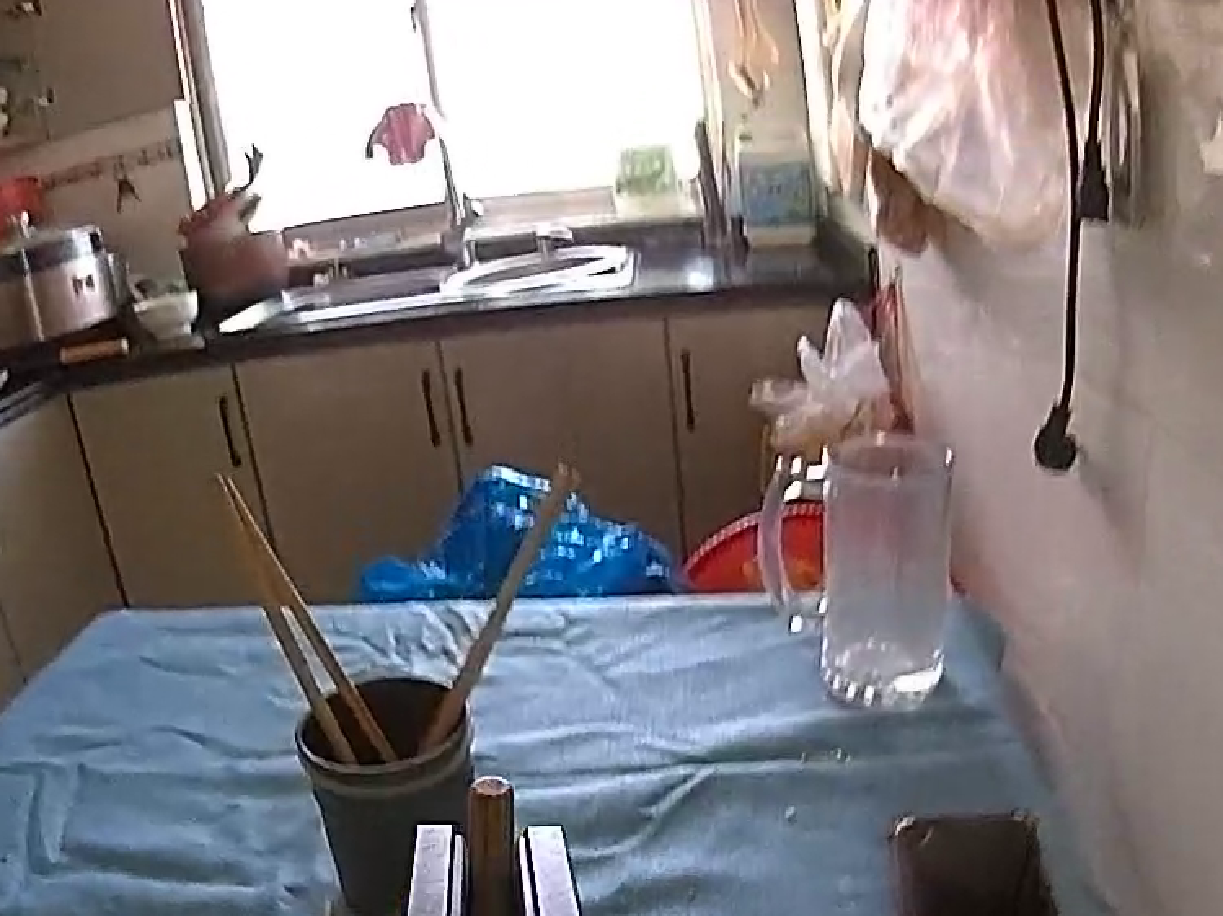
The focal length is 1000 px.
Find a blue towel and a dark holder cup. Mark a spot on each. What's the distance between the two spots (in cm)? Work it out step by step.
Blue towel: at (95, 907), depth ≈ 50.3 cm
Dark holder cup: at (367, 804), depth ≈ 43.6 cm
Gap across the image ≈ 17.8 cm
Depth gap = 50.3 − 43.6 = 6.7 cm
Distance = √(gap across the image² + depth gap²) = √(17.8² + 6.7²) = 19.0 cm
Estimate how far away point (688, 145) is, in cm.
187.3
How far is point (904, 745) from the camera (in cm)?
53.9
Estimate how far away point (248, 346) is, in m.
1.649
